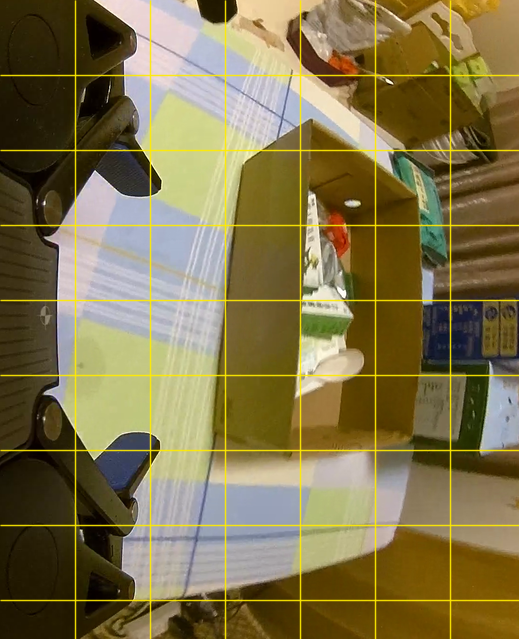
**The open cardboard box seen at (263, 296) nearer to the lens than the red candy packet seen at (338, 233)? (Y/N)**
Y

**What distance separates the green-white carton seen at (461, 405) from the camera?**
about 440 millimetres

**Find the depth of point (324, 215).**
about 494 millimetres

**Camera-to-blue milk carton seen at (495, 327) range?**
about 428 millimetres

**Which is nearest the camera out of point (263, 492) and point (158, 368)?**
point (158, 368)

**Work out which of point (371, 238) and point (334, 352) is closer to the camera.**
point (334, 352)

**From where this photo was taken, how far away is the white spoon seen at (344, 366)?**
about 438 millimetres

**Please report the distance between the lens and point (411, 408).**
about 425 millimetres

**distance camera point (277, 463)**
about 476 millimetres

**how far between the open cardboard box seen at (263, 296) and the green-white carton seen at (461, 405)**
about 323 millimetres

